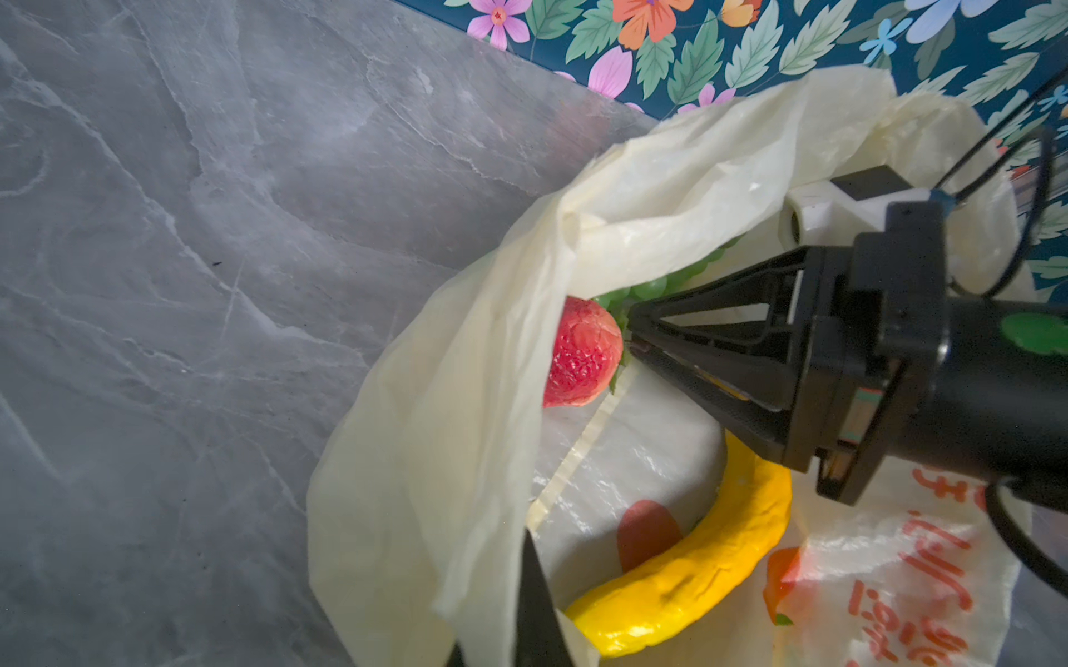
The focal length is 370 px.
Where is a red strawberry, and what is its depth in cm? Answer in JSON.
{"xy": [580, 357], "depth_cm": 16.7}
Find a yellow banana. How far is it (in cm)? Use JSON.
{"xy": [693, 571], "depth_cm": 16.1}
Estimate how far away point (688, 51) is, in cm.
36.6
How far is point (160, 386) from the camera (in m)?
0.143
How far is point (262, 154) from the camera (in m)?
0.200
